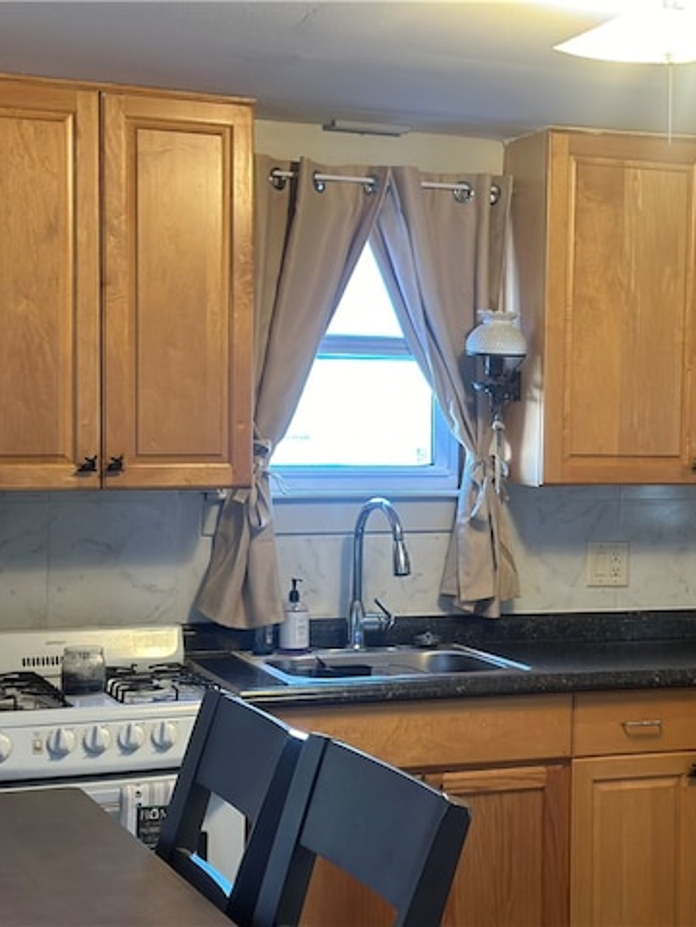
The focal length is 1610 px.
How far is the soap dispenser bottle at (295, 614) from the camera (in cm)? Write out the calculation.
Opposite edges: (294, 577), (294, 651)
True span ~ 18.2 cm
Apparent span = 651 - 577 = 74 px
Depth = focal length * true span / apparent span = 1610 * 18.2 / 74 = 396.0 cm
